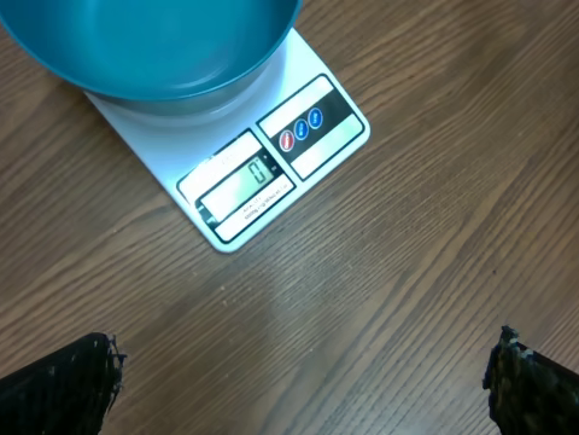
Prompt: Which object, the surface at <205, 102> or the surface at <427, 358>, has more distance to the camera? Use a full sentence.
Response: Of the two, the surface at <205, 102> and the surface at <427, 358>, the farther is the surface at <427, 358>.

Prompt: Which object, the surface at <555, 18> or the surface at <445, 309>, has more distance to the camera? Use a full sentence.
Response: Of the two, the surface at <555, 18> and the surface at <445, 309>, the farther is the surface at <555, 18>.

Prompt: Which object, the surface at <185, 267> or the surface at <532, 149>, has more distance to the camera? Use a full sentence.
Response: Of the two, the surface at <185, 267> and the surface at <532, 149>, the farther is the surface at <532, 149>.

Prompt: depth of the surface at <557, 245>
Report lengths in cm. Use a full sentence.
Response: In this image, the depth of the surface at <557, 245> is roughly 32.8 centimetres.

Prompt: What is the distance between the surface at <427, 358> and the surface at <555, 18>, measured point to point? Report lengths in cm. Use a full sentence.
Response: The surface at <427, 358> and the surface at <555, 18> are 33.8 centimetres apart.

